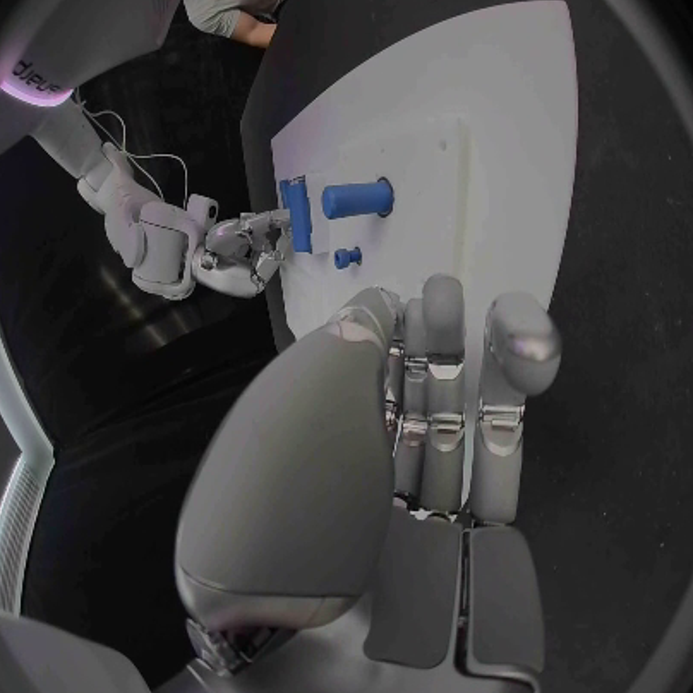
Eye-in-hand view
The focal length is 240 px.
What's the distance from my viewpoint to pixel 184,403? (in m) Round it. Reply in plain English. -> I'd say 0.97 meters.
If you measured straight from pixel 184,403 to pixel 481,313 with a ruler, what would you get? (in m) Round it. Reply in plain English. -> It's about 1.25 meters.
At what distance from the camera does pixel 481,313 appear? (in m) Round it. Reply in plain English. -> Around 0.11 meters.
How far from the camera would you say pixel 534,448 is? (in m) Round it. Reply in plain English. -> Depth: 0.10 meters.
